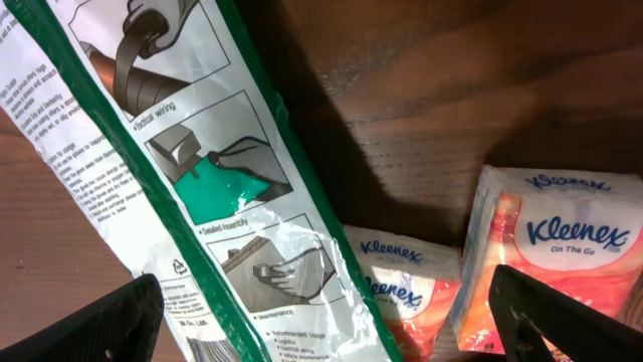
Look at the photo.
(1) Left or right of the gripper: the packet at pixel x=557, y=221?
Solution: right
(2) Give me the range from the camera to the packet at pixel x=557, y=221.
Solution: 10.2 centimeters
